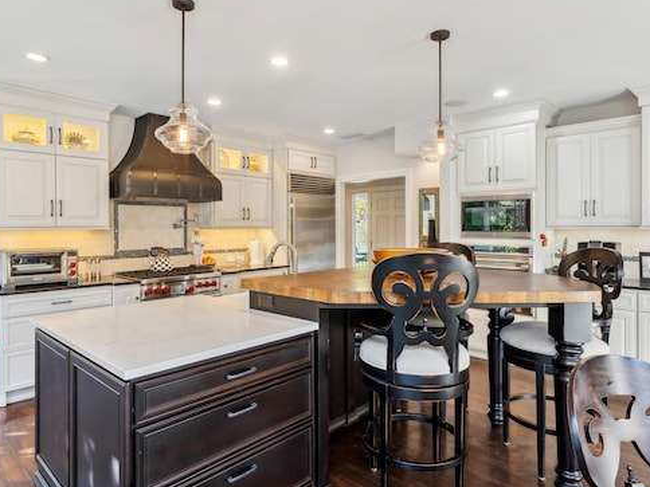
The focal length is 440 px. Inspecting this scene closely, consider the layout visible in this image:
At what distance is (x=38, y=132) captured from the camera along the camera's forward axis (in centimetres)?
378

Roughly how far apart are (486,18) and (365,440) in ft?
8.04

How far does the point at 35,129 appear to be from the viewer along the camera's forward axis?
3782 mm

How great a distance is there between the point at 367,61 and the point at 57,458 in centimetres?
298

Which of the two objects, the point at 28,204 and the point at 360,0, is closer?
the point at 360,0

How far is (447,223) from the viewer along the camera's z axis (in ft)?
15.8

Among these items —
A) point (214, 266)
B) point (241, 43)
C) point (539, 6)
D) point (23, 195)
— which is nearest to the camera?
point (539, 6)

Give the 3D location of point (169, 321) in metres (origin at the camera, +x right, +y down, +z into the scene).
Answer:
(-0.77, 0.39, 2.15)

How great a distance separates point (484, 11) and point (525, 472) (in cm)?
258

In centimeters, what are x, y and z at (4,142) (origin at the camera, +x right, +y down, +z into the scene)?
(-264, -83, 346)

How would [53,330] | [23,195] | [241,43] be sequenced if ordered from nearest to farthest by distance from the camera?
[53,330], [241,43], [23,195]

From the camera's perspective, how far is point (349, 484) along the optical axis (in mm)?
2373

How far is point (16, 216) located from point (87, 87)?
124 cm

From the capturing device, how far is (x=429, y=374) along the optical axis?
2025mm

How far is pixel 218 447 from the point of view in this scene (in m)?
1.73

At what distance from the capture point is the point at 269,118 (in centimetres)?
470

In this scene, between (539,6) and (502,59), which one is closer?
(539,6)

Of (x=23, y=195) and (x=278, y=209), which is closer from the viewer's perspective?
(x=23, y=195)

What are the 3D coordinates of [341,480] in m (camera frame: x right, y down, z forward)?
(0.09, 1.28, 2.41)

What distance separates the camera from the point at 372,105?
4230 millimetres

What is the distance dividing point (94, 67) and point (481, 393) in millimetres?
3955

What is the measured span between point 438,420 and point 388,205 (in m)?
3.67

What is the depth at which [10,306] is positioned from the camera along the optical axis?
3389 millimetres
